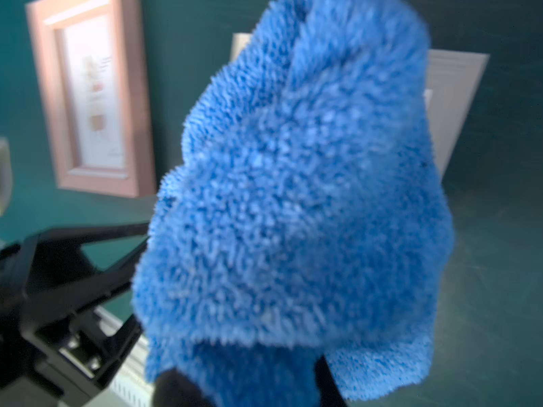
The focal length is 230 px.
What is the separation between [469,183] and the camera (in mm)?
139

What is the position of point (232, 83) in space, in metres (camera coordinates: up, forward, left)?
(0.031, 0.063, 0.011)

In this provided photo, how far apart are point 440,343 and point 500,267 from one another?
62 millimetres

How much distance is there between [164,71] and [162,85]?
0.037 ft

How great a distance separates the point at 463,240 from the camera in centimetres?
14.6

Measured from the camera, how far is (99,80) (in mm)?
230

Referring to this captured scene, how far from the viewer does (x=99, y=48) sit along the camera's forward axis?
222 mm

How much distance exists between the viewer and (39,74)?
28.3cm

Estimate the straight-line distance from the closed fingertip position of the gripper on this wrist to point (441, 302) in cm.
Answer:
13.1

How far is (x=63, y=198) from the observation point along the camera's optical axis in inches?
12.21

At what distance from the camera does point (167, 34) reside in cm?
20.1

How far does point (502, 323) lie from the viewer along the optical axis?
0.477 feet

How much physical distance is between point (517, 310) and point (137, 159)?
1.009 feet

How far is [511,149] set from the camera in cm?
12.9

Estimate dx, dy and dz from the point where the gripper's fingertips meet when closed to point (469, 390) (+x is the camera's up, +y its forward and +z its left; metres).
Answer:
(-0.070, 0.063, -0.137)

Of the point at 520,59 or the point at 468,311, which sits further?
the point at 468,311

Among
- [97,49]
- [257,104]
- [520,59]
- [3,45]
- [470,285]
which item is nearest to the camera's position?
[257,104]

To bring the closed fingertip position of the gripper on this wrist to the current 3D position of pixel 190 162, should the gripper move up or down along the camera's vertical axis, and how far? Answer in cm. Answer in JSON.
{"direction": "up", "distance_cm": 6.1}

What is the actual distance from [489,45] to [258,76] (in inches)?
5.75

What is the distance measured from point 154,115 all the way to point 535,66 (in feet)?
0.899

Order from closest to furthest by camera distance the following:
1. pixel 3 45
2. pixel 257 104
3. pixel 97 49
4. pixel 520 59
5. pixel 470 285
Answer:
pixel 257 104 → pixel 520 59 → pixel 470 285 → pixel 97 49 → pixel 3 45

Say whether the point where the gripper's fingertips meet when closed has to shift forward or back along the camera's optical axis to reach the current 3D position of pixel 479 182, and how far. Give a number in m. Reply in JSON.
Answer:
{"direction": "forward", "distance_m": 0.042}

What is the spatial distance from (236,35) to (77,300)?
19.3 cm

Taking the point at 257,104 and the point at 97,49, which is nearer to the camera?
the point at 257,104

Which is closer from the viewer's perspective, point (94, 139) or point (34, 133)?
point (94, 139)

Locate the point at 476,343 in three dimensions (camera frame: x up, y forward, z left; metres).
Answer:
(-0.086, 0.153, -0.135)

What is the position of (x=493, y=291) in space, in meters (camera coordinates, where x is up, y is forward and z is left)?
(-0.051, 0.144, -0.138)
